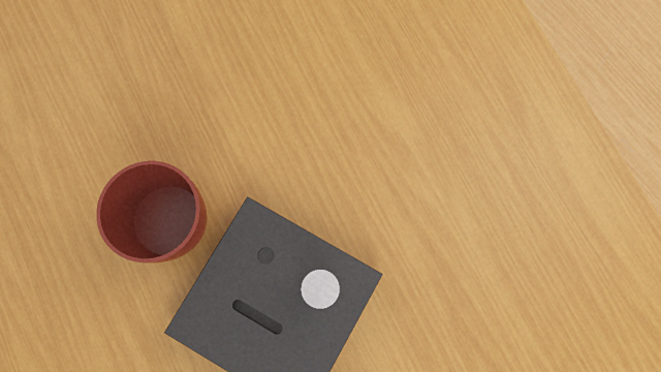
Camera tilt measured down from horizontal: 79 degrees
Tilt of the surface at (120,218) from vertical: 8 degrees
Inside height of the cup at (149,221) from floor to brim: 3 cm
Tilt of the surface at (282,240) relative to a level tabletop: 0 degrees
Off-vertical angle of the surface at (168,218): 90 degrees
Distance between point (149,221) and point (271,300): 7 cm
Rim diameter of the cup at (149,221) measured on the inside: 4 cm
